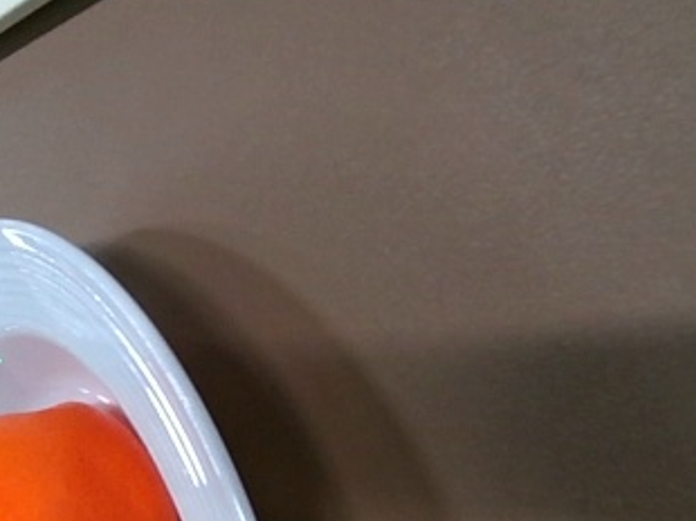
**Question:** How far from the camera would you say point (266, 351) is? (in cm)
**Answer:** That's 20.3 centimeters.

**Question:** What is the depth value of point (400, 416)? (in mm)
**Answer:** The depth is 175 millimeters.

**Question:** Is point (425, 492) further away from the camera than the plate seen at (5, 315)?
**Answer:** No.

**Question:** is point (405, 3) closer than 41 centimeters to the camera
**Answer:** Yes.

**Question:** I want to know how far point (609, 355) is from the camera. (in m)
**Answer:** 0.144 meters or so.

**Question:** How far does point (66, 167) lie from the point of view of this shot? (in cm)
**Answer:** Looks like 25.9 centimeters.

